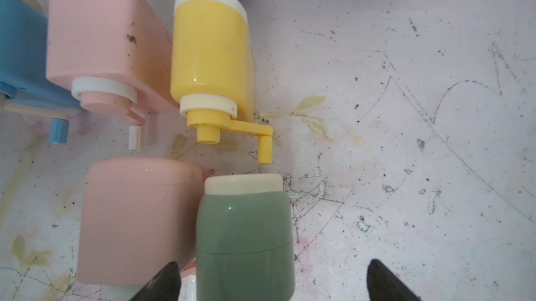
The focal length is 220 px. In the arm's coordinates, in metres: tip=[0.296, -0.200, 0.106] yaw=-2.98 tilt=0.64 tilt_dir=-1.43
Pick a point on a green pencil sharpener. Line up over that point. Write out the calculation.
Green pencil sharpener: pixel (246, 247)
Going straight down, the gripper lands at: (273, 262)
Gap right in the image: about -0.013 m
Gap up in the image: about 0.007 m
Image right, in the arm's axes = (cos(yaw), sin(yaw)) = (cos(-2.98), sin(-2.98)) = (-0.987, -0.161)
Image up, in the arm's axes = (-sin(yaw), cos(yaw)) = (0.161, -0.987)
Move = gap right * image right + gap up * image up = -0.013 * (-0.987, -0.161) + 0.007 * (0.161, -0.987) = (0.014, -0.005) m
New position = tip + move = (0.296, -0.200) + (0.014, -0.005) = (0.310, -0.205) m
Distance to move = sqrt(0.014^2 + (-0.005)^2) = 0.015 m
Already lined up (within 0.02 m)? 0.015 < 0.02, so yes
